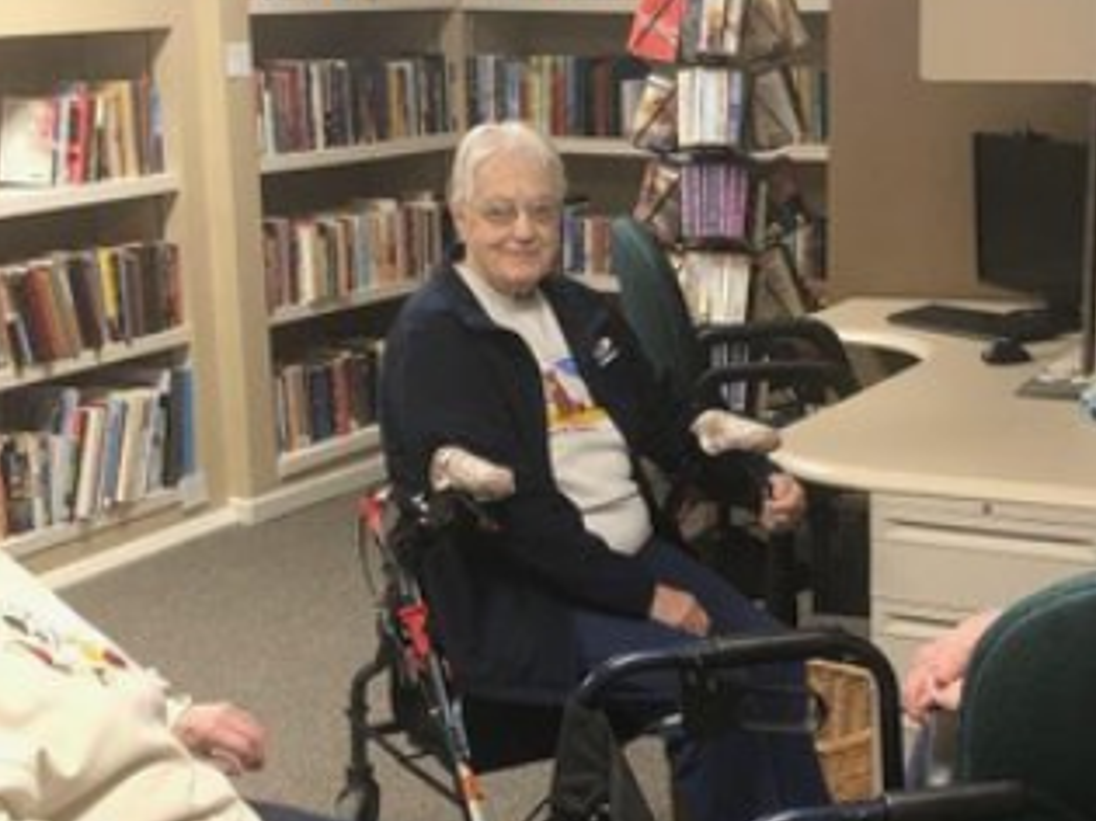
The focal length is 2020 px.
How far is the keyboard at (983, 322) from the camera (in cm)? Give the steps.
Opposite edges: (889, 320), (1078, 325)
Actual size ≈ 39.9 cm
Size in the image = √((1078 - 889)² + (325 - 320)²) = 189 px
Depth = focal length · actual size / size in the image = 2020 · 39.9 / 189 = 426.4 cm
